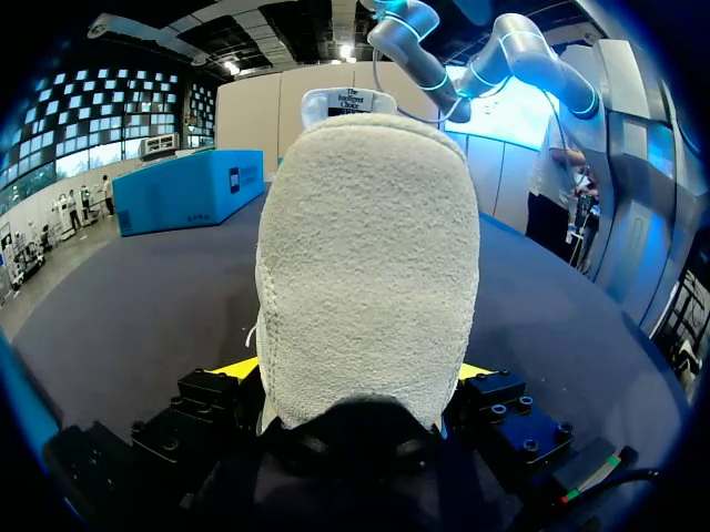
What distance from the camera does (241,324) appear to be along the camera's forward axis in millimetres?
162

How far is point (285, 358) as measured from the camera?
60mm

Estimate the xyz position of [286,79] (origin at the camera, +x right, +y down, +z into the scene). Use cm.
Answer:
(-67.9, -197.8, 173.3)

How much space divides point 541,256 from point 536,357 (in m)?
0.288

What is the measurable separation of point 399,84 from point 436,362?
7.778 ft

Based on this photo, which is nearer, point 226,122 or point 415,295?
point 415,295

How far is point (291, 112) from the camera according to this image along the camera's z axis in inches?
75.44

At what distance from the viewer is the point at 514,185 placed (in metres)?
2.008

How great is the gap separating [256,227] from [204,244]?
0.096 meters

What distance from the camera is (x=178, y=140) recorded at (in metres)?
2.467

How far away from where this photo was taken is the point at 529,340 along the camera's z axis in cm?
14.9

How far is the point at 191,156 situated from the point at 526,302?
1.761 ft

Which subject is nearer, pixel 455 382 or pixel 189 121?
pixel 455 382

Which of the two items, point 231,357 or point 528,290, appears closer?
point 231,357

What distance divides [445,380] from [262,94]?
2.774 metres

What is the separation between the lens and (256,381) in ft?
0.268

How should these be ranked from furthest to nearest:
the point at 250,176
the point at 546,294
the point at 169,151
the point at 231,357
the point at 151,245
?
the point at 169,151 > the point at 250,176 > the point at 151,245 > the point at 546,294 > the point at 231,357

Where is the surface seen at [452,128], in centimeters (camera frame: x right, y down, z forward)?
(84.2, -122.2, 159.2)

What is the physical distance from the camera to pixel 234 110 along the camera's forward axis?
1.887 meters

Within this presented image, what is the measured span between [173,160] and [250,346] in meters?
0.394

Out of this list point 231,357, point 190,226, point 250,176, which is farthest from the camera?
point 250,176

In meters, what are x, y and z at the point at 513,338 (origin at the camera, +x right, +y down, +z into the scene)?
(0.131, 0.055, 0.154)

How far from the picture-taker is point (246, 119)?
6.390 feet
